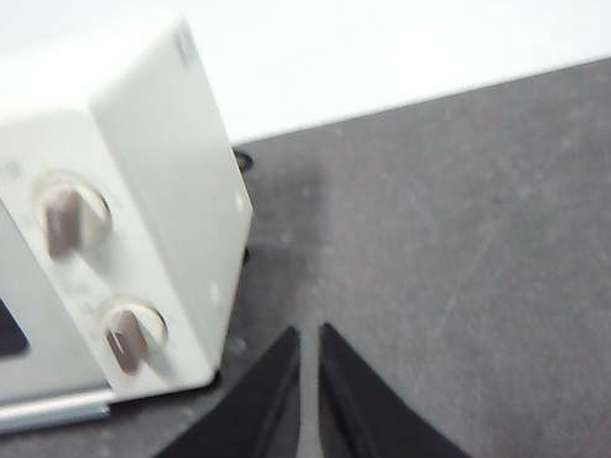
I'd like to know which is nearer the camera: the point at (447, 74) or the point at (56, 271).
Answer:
point at (56, 271)
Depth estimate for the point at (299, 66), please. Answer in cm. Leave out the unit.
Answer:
69.9
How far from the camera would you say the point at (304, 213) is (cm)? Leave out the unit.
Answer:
53.9
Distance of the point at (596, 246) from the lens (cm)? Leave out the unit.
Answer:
38.9
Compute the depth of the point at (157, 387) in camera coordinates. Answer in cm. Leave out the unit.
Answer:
33.2
